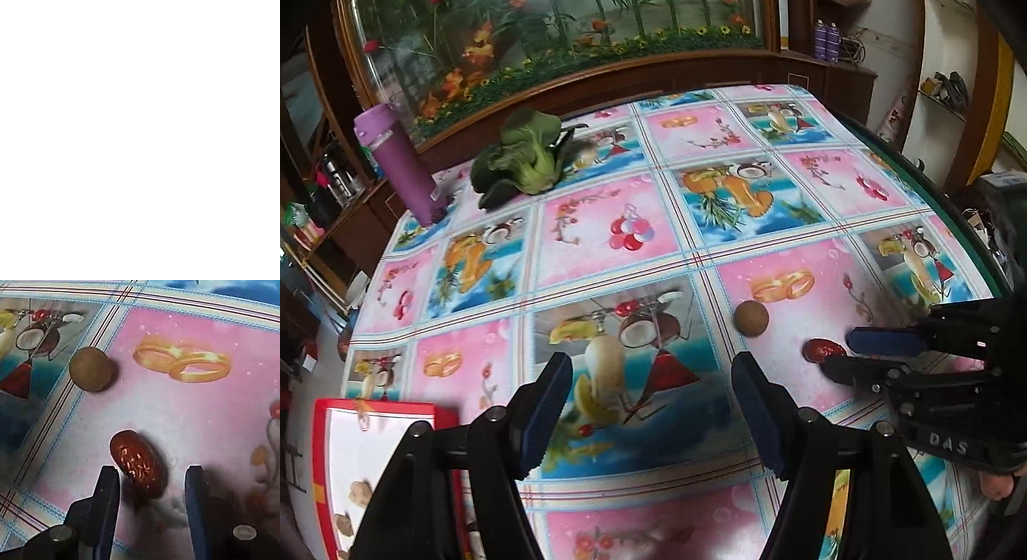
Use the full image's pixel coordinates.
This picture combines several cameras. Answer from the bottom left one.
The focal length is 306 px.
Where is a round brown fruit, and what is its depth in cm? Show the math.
Location: (93, 369)
Endpoints: (75, 353), (106, 385)
Size in pixels = √((106 - 75)² + (385 - 353)²) = 45 px
Physical size ≈ 2.3 cm
Depth = focal length · physical size / size in pixels = 306 · 2.3 / 45 = 15.6 cm
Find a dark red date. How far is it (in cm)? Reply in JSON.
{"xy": [138, 463], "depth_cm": 12.3}
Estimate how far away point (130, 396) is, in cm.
15.1
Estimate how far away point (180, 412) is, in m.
0.140
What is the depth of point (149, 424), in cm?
14.1
